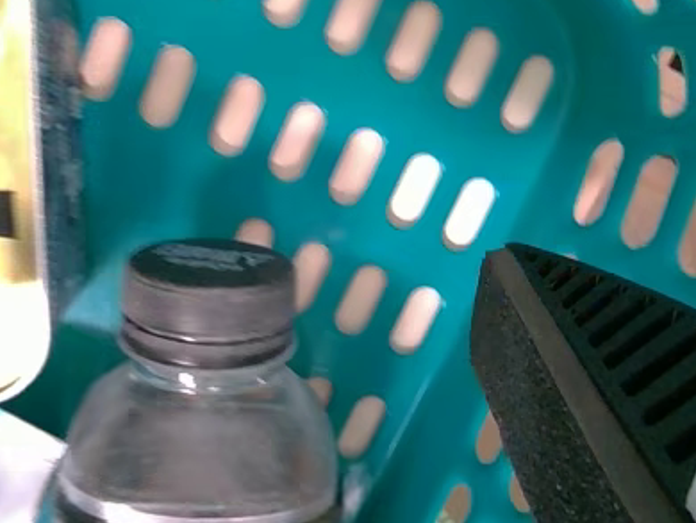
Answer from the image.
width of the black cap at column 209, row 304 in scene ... 4 centimeters
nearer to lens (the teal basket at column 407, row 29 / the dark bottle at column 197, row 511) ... the dark bottle
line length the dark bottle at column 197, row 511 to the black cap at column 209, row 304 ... 4 centimeters
